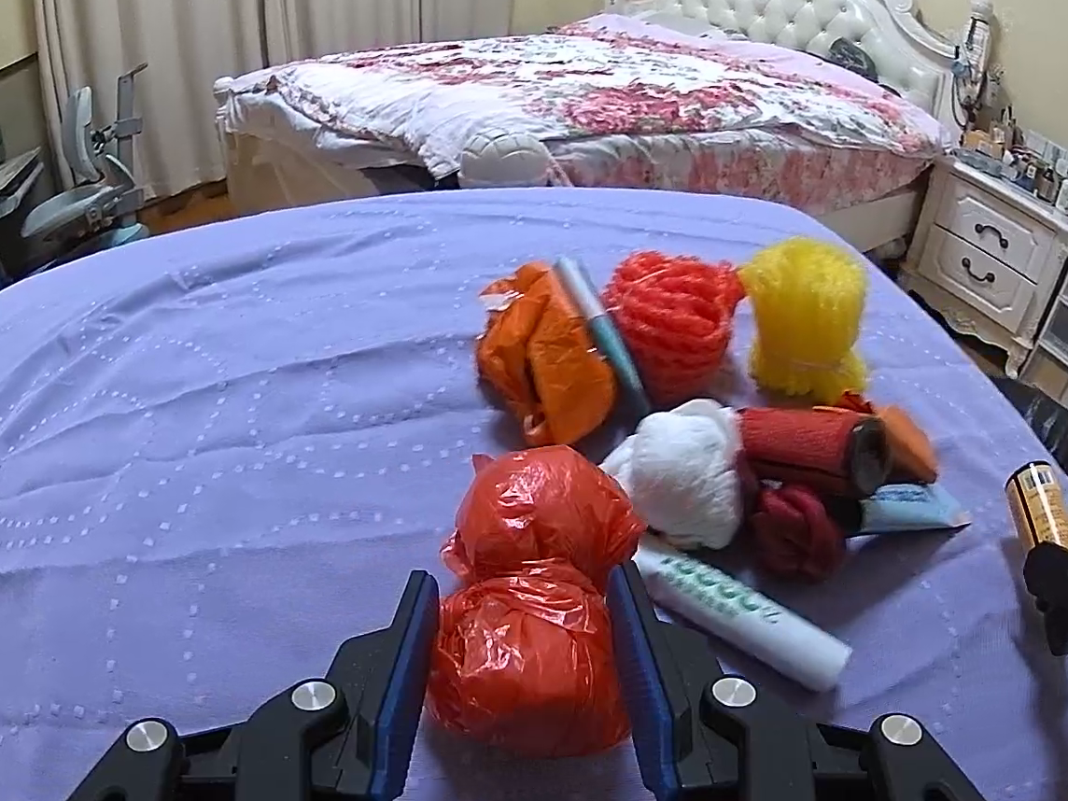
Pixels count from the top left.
Let's figure out how wide the orange bag @ (537,354) is. Report lengths in metres. Tell me briefly. Something like 0.037 metres.
Depth estimate for the purple cloth @ (174,468), please. Report lengths in metres. Tell me briefly. 0.191 metres from the camera.
The knotted red plastic bag @ (521,662) from the orange bag @ (537,354), distance in metres? Tell me briefly. ~0.113 metres
